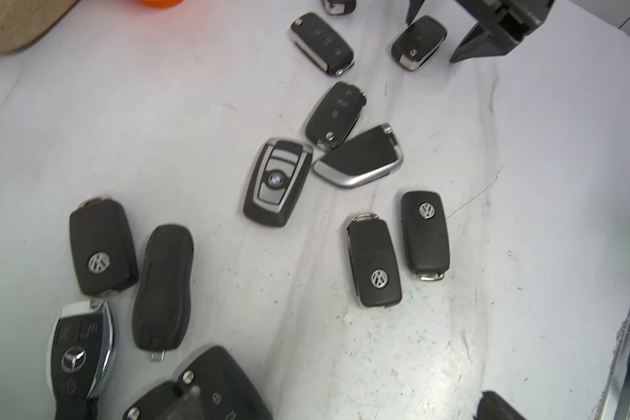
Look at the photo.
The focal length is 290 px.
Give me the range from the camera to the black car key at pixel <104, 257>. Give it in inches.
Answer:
7.4 inches
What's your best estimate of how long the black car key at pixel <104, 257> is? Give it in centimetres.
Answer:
6.4 centimetres
